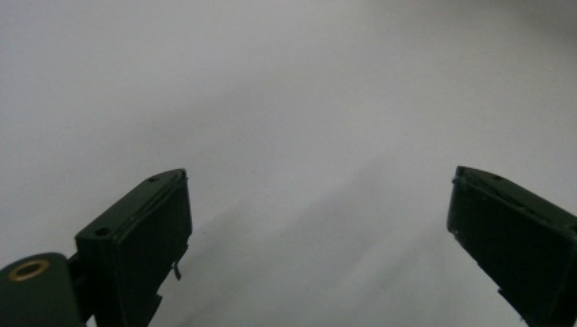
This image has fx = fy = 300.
> Camera-to-pixel (389, 51) range in centimeters? Answer in JSON.
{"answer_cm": 18.4}
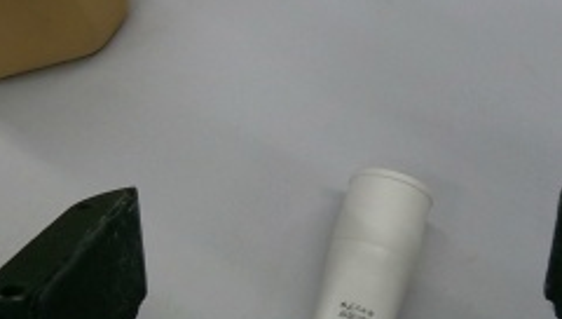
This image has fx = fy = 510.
> Camera-to-pixel (62, 235) range in centimeters? Answer in JSON.
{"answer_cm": 8.0}
